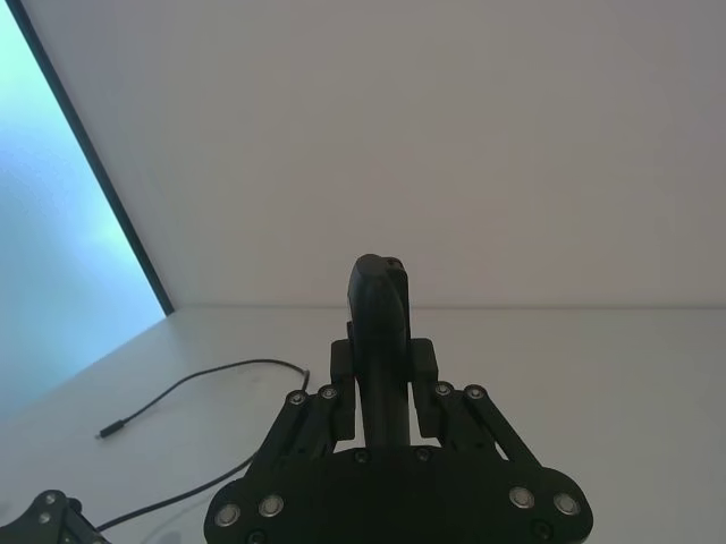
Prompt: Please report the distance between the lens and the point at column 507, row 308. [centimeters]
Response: 62.8 centimeters

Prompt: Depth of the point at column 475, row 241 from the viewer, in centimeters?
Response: 64.2 centimeters

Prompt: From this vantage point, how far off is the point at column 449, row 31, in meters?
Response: 0.522 meters

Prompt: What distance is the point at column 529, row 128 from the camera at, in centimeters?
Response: 53.6 centimeters

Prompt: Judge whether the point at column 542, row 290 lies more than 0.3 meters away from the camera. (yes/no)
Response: yes

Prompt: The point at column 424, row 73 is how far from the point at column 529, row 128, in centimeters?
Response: 14.6 centimeters

